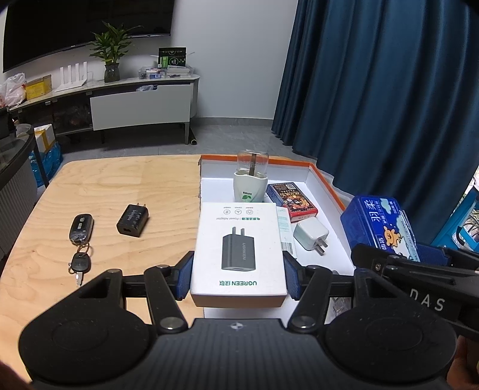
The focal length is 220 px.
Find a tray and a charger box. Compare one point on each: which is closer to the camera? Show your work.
Tray: at (326, 183), depth ~ 38.9 cm
Charger box: at (239, 252), depth ~ 13.7 cm
Depths: 13.7 < 38.9
Closer to the camera: charger box
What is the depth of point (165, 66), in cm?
121.7
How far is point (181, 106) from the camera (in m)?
1.15
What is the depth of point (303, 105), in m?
1.41
